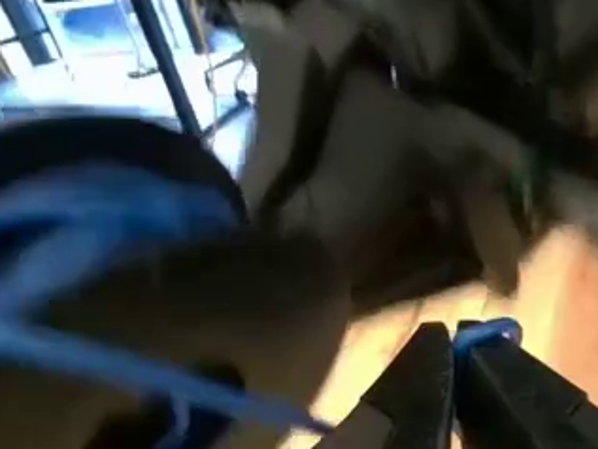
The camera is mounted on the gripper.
Seen from the camera, the spot at pixel (66, 255) lies at a depth of 8.6 cm.
Judging by eye, the spot at pixel (427, 197) is 11.5 cm from the camera.
Checking the spot at pixel (440, 144) against the spot at pixel (595, 300), the farther from the camera turns out to be the spot at pixel (595, 300).
In this image, the depth of the spot at pixel (557, 83) is roughly 11.6 cm.
The distance of the spot at pixel (34, 387) from the spot at pixel (557, 83) is about 10.3 cm.
From the lens, the spot at pixel (34, 387) is about 8.1 cm away.
